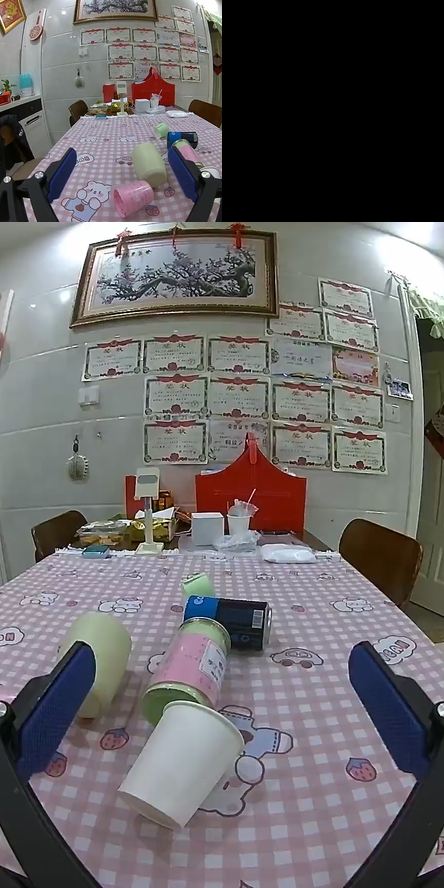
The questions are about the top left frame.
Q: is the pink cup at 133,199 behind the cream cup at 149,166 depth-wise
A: No.
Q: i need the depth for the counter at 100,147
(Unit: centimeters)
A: Around 46.9 cm.
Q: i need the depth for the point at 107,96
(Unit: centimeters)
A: Around 119.8 cm.
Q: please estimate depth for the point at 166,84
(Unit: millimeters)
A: Around 1080 mm.
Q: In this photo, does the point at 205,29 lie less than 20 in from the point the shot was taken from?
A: No.
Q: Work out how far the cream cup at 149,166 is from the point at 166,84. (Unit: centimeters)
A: Around 100.8 cm.
